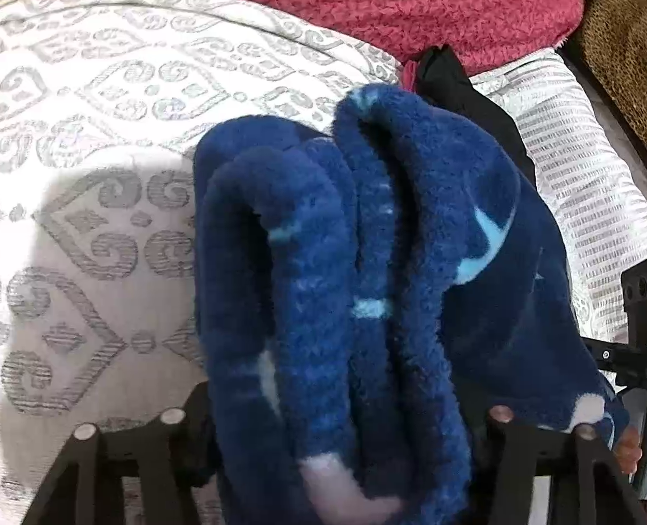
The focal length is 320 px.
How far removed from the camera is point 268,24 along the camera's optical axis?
0.889 ft

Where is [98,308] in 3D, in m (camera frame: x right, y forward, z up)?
(-0.099, 0.114, -0.019)

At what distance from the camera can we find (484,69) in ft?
1.56

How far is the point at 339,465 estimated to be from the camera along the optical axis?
0.07 m

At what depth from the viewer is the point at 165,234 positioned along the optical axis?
5.74 inches

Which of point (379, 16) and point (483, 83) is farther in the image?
point (483, 83)

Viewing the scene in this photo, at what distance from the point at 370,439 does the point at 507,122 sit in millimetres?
603

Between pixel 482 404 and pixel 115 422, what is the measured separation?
0.14 m

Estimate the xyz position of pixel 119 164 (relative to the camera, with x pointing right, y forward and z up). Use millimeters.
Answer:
(-113, 145, 55)

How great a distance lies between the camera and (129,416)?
10.2 cm

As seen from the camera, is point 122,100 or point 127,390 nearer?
point 127,390

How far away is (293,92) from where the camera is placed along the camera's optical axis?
10.11 inches

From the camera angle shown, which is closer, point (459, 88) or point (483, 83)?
point (459, 88)

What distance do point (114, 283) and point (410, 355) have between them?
0.13 m

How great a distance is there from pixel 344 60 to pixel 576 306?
511 mm

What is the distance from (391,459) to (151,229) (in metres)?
0.14

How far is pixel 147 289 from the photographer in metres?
0.13

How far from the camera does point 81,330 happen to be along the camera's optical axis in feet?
0.34

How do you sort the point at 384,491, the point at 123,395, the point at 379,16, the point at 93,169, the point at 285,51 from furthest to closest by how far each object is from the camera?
the point at 379,16 > the point at 285,51 > the point at 93,169 > the point at 123,395 > the point at 384,491

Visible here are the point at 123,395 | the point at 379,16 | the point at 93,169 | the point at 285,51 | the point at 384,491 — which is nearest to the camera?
the point at 384,491

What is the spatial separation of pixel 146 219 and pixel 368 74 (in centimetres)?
33.5

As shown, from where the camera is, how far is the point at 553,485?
52mm

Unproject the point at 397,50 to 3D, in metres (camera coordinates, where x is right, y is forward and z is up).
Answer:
(0.112, 0.409, 0.332)
